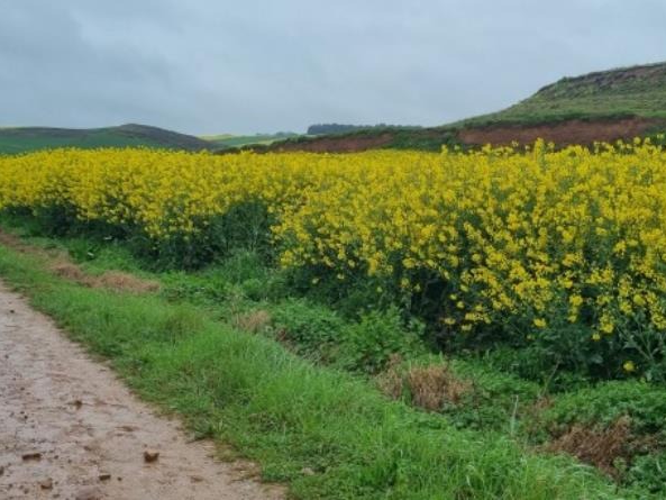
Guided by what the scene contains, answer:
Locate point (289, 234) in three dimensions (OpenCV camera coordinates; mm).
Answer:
(-572, -206, 11233)

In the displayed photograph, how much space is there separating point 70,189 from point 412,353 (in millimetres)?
11829

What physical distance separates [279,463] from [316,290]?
5.25 m

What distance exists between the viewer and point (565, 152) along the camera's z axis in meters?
8.79

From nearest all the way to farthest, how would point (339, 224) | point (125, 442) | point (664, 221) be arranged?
point (125, 442) → point (664, 221) → point (339, 224)

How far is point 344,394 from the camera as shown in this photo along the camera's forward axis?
564 centimetres

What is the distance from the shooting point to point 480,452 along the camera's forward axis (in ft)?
15.1

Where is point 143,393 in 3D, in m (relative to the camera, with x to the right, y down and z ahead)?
(-1.37, 1.04, 6.23)

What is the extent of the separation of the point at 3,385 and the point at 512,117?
44177 millimetres

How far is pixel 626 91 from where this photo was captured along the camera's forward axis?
6150 cm

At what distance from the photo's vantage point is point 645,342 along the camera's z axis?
19.5 feet

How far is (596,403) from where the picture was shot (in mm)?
5454

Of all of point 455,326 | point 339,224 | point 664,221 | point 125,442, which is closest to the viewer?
point 125,442

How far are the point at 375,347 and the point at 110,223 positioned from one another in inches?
368

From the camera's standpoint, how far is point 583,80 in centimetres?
7145

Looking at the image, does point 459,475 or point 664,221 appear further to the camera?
point 664,221

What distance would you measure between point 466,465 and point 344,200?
6.42 metres

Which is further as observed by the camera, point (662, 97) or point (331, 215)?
point (662, 97)

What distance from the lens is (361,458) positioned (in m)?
4.63

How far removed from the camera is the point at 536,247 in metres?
7.13

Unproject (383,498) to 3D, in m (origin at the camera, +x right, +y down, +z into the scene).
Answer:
(0.25, 1.21, 4.17)

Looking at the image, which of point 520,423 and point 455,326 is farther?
point 455,326

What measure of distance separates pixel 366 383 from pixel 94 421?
1.99 m
